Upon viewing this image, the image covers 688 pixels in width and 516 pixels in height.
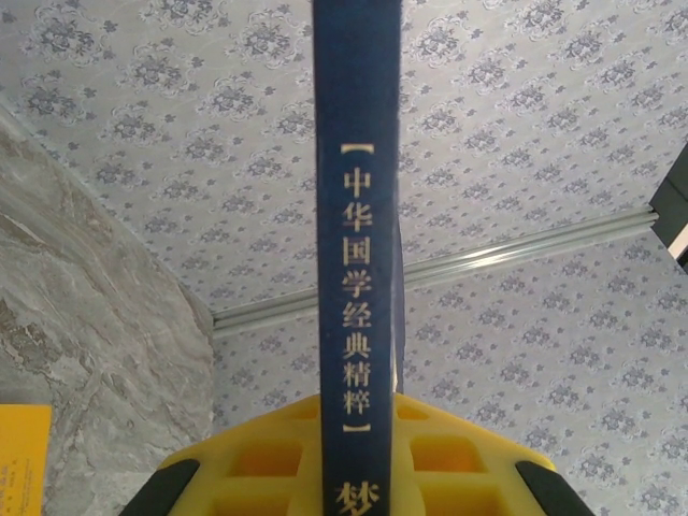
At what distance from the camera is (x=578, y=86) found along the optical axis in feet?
1.961

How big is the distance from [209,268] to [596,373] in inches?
28.72

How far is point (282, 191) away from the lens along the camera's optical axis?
66.5 cm

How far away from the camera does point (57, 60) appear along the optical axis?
44.4 cm

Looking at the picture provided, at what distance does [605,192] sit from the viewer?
2.698 feet

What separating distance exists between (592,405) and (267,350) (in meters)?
0.620

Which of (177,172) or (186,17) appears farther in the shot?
(177,172)

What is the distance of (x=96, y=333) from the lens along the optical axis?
19.97 inches

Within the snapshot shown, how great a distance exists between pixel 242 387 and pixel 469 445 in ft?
2.791

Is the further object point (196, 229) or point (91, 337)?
point (196, 229)

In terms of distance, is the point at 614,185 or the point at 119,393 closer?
the point at 119,393

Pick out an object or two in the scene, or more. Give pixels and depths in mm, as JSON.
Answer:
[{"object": "dark blue book", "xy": [361, 214], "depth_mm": 52}]

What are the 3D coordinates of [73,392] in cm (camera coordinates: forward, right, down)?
(44.9, -29.6, 14.4)

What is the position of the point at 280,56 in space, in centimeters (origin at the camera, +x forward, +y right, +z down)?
(48.8, -8.0, -23.5)

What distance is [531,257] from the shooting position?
894 millimetres

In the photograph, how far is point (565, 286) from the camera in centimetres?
84.9

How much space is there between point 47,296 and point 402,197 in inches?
20.29

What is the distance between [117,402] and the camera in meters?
0.514
